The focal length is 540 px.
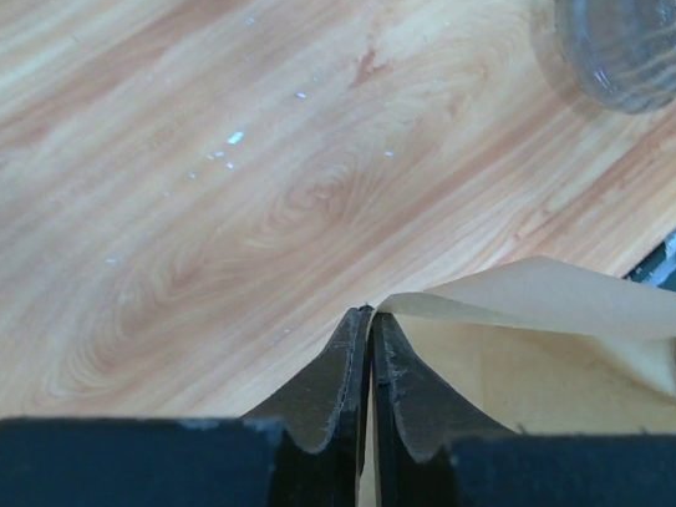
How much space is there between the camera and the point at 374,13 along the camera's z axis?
269mm

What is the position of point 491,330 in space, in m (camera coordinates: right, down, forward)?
(0.046, 0.023, 0.160)

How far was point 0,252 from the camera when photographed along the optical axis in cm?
23.9

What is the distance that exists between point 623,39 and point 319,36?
0.153m

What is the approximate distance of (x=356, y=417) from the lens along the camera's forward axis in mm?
80

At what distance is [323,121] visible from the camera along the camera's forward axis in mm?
270

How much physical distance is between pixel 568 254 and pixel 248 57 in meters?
0.221

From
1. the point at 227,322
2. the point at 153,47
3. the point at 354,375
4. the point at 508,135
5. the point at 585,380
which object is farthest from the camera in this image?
the point at 508,135

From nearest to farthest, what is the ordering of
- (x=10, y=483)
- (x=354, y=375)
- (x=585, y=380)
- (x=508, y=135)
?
(x=10, y=483)
(x=354, y=375)
(x=585, y=380)
(x=508, y=135)

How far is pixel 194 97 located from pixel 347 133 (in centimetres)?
7.5

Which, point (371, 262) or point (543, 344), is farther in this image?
point (371, 262)

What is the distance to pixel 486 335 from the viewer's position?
16.0 cm

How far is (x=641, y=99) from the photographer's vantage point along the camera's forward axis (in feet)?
0.943

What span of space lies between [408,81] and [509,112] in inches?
2.54

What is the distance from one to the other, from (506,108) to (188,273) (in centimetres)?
19.3

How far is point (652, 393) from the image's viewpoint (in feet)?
0.483

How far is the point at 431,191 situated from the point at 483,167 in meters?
0.035

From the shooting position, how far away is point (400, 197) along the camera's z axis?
289 mm

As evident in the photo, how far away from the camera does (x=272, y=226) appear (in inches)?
10.68

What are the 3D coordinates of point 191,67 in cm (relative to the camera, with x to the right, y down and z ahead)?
(-6.6, -8.4, 24.9)

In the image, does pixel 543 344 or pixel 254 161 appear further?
pixel 254 161

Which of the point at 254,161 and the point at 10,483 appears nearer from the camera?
the point at 10,483

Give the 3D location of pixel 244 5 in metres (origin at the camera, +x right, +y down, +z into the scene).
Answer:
(-0.043, -0.114, 0.251)
